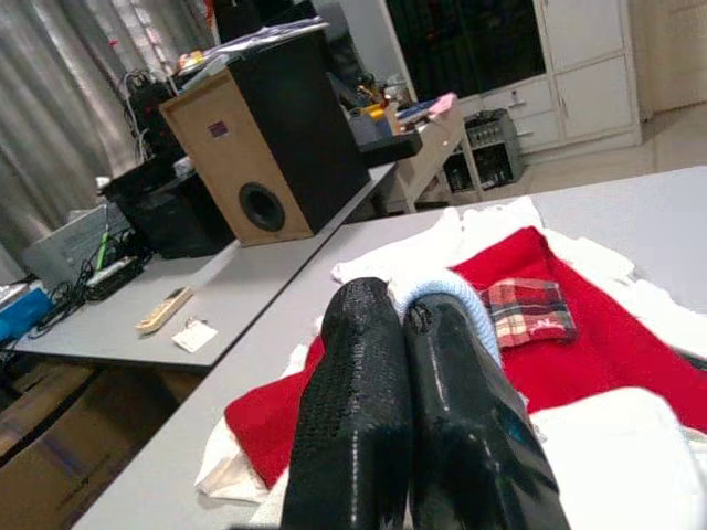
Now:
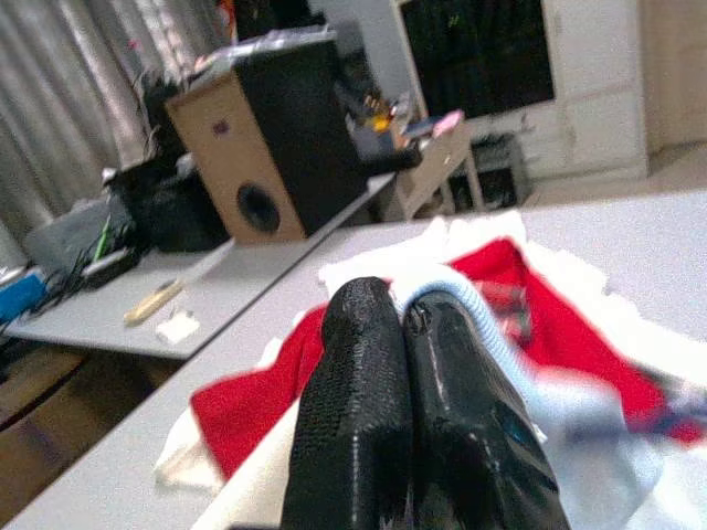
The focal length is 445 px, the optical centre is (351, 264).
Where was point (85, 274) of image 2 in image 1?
[89, 286]
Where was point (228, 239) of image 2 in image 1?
[232, 240]
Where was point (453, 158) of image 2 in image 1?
[450, 141]
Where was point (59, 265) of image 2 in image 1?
[61, 278]
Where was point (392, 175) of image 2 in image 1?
[393, 163]
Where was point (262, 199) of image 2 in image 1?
[265, 198]
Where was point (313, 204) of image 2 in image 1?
[317, 200]
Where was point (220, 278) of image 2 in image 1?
[230, 282]
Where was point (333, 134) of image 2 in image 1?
[331, 126]
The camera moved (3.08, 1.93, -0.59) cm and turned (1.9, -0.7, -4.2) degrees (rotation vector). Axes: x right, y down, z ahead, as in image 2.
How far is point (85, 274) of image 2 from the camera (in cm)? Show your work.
Match in image 1: (89, 286)
Lens distortion: small
Corrected for the turn = (89, 286) rotated by (-1.9, 0.7, 4.2) degrees = (94, 282)
Parallax in x = 94 - 85 = 9 px, too small to triangulate
Estimated depth: about 113.7 cm
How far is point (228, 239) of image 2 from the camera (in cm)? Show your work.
Match in image 1: (232, 240)
Lens distortion: small
Corrected for the turn = (232, 240) rotated by (-1.9, 0.7, 4.2) degrees = (240, 246)
Parallax in x = 240 - 228 = 12 px
Pixels from centre = 240 - 351 = -111 px
Depth = (focal length * move right - pixels from centre * move ahead) / parallax = (445 * 3.08 - (-111) * (-0.59)) / 12 = (1370.6 - 65.49) / 12 = 1305.11 / 12 = 108.8 cm
